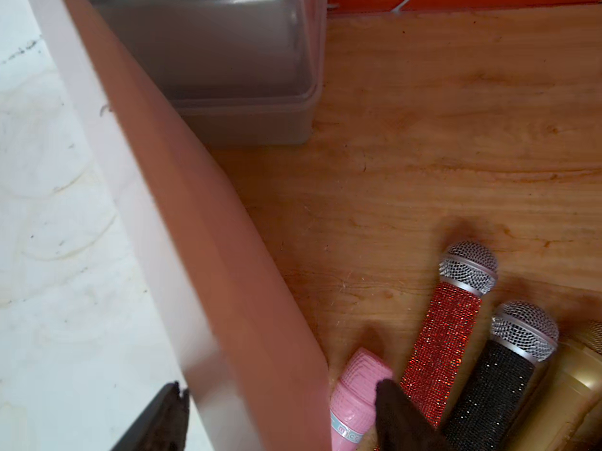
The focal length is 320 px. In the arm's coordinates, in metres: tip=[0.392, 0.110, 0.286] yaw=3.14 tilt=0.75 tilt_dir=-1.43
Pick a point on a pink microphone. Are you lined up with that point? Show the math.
Pink microphone: pixel (366, 371)
Where the gripper would land if lowered vertically: (312, 339)
Gap right in the image ≈ 0.052 m
Gap up in the image ≈ -0.024 m
Image right, in the arm's axes = (cos(yaw), sin(yaw)) = (cos(3.14), sin(3.14)) = (-1.000, 0.002)
Image up, in the arm's axes = (-sin(yaw), cos(yaw)) = (-0.002, -1.000)
Move = gap right × image right + gap up × image up = 0.052 × (-1.000, 0.002) + (-0.024) × (-0.002, -1.000) = (-0.052, 0.024) m
Target = tip + move = (0.392, 0.110) + (-0.052, 0.024) = (0.340, 0.134) m
Distance to move = √((-0.052)² + 0.024²) = 0.057 m
Lined up (within 0.02 m)? 0.057 ≥ 0.02, so no
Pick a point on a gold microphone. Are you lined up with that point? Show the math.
Gold microphone: pixel (594, 361)
Where the gripper would land if lowered vertically: (312, 339)
Gap right in the image ≈ 0.242 m
Gap up in the image ≈ -0.011 m
Image right, in the arm's axes = (cos(yaw), sin(yaw)) = (cos(3.14), sin(3.14)) = (-1.000, 0.002)
Image up, in the arm's axes = (-sin(yaw), cos(yaw)) = (-0.002, -1.000)
Move = gap right × image right + gap up × image up = 0.242 × (-1.000, 0.002) + (-0.011) × (-0.002, -1.000) = (-0.242, 0.011) m
Target = tip + move = (0.392, 0.110) + (-0.242, 0.011) = (0.150, 0.121) m
Distance to move = √((-0.242)² + 0.011²) = 0.242 m
Lined up (within 0.02 m)? 0.242 ≥ 0.02, so no
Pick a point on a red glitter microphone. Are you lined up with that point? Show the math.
Red glitter microphone: pixel (469, 263)
Where the gripper would land if lowered vertically: (312, 339)
Gap right in the image ≈ 0.152 m
Gap up in the image ≈ 0.069 m
Image right, in the arm's axes = (cos(yaw), sin(yaw)) = (cos(3.14), sin(3.14)) = (-1.000, 0.002)
Image up, in the arm's axes = (-sin(yaw), cos(yaw)) = (-0.002, -1.000)
Move = gap right × image right + gap up × image up = 0.152 × (-1.000, 0.002) + 0.069 × (-0.002, -1.000) = (-0.152, -0.069) m
Target = tip + move = (0.392, 0.110) + (-0.152, -0.069) = (0.240, 0.041) m
Distance to move = √((-0.152)² + (-0.069)²) = 0.167 m
Lined up (within 0.02 m)? 0.167 ≥ 0.02, so no
